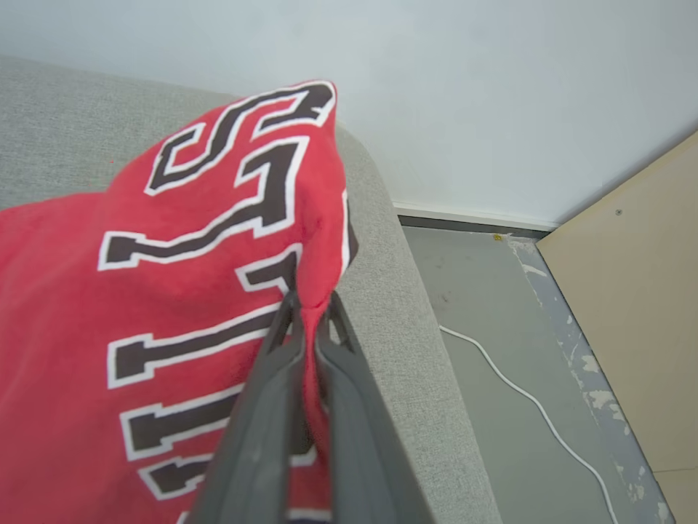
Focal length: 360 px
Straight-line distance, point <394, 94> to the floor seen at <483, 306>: 438 millimeters.
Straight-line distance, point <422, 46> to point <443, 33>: 29 millimeters.
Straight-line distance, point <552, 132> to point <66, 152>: 723 millimeters.
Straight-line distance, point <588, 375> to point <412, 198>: 520 millimeters.
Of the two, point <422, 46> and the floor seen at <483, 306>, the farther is the floor seen at <483, 306>.
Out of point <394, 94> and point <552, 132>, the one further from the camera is point <552, 132>.
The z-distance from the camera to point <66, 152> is 210 millimeters.
